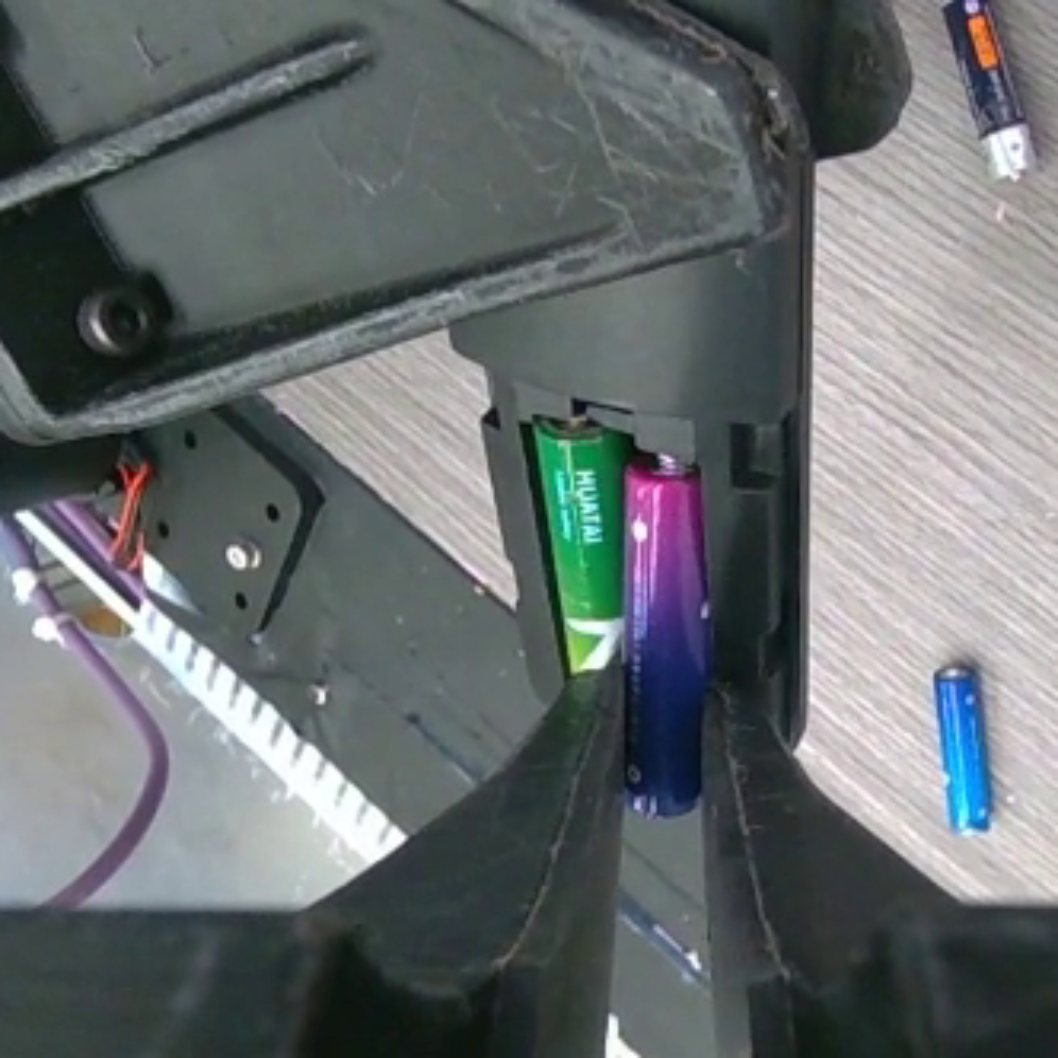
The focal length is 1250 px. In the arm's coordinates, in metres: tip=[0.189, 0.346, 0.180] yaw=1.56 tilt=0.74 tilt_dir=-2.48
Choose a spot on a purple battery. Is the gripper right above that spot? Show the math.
Purple battery: at (661, 489)
Where the gripper would land: (660, 704)
Error right in the picture ≈ 0.004 m
Error up in the picture ≈ 0.029 m
Picture right, in the arm's axes = (cos(yaw), sin(yaw)) = (cos(1.56), sin(1.56)) = (0.011, 1.000)
Picture up, in the arm's axes = (-sin(yaw), cos(yaw)) = (-1.000, 0.011)
Move = error right × picture right + error up × picture up = 0.004 × (0.011, 1.000) + 0.029 × (-1.000, 0.011) = (-0.029, 0.004) m
Target = tip + move = (0.189, 0.346) + (-0.029, 0.004) = (0.160, 0.350) m
Distance to move = √((-0.029)² + 0.004²) = 0.029 m
Lined up (within 0.02 m)? 0.029 ≥ 0.02, so no
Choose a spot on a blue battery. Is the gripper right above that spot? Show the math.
Blue battery: at (957, 696)
Where the gripper would land: (660, 704)
Error right in the picture ≈ -0.009 m (measured in the arm's xy plane; from this camera angle, the point appears right of the landing spot)
Error up in the picture ≈ -0.063 m
Picture right, in the arm's axes = (cos(yaw), sin(yaw)) = (cos(1.56), sin(1.56)) = (0.011, 1.000)
Picture up, in the arm's axes = (-sin(yaw), cos(yaw)) = (-1.000, 0.011)
Move = error right × picture right + error up × picture up = -0.009 × (0.011, 1.000) + (-0.063) × (-1.000, 0.011) = (0.063, -0.010) m
Target = tip + move = (0.189, 0.346) + (0.063, -0.010) = (0.252, 0.336) m
Distance to move = √(0.063² + (-0.010)²) = 0.064 m
Lined up (within 0.02 m)? 0.064 ≥ 0.02, so no
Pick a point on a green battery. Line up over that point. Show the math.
Green battery: at (584, 457)
Where the gripper would land: (660, 704)
Error right in the picture ≈ -0.003 m
Error up in the picture ≈ 0.033 m
Picture right, in the arm's axes = (cos(yaw), sin(yaw)) = (cos(1.56), sin(1.56)) = (0.011, 1.000)
Picture up, in the arm's axes = (-sin(yaw), cos(yaw)) = (-1.000, 0.011)
Move = error right × picture right + error up × picture up = -0.003 × (0.011, 1.000) + 0.033 × (-1.000, 0.011) = (-0.033, -0.003) m
Target = tip + move = (0.189, 0.346) + (-0.033, -0.003) = (0.156, 0.343) m
Distance to move = √((-0.033)² + (-0.003)²) = 0.033 m
Lined up to begin with (within 0.02 m)? 0.033 ≥ 0.02, so no
